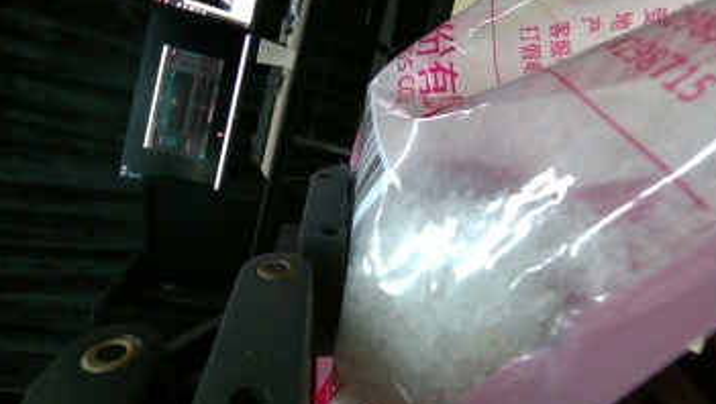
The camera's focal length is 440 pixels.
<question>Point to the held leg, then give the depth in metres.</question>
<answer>No held leg visible</answer>
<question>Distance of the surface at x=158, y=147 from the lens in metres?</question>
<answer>1.71 m</answer>
